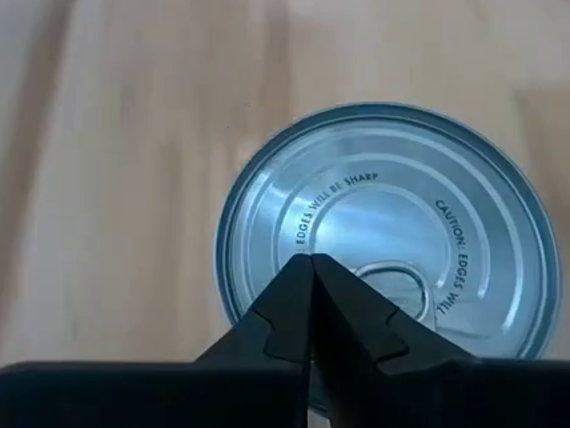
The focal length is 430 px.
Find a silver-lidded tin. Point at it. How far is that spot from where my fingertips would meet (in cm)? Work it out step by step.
Where the fingertips would meet: pixel (314, 276), depth ≈ 11.0 cm
Silver-lidded tin: pixel (380, 186), depth ≈ 11.7 cm
Ahead = object depth - fingertip depth = 11.7 - 11.0 = 0.7 cm
Right of the fingertips ≈ 1.9 cm
Down from the fingertips ≈ -2.3 cm
Distance = √(ahead² + right² + down²) = √(0.7² + 1.9² + (-2.3)²) = 3.1 cm
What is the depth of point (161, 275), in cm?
14.2
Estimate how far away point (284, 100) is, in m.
0.17
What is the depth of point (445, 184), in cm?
11.6
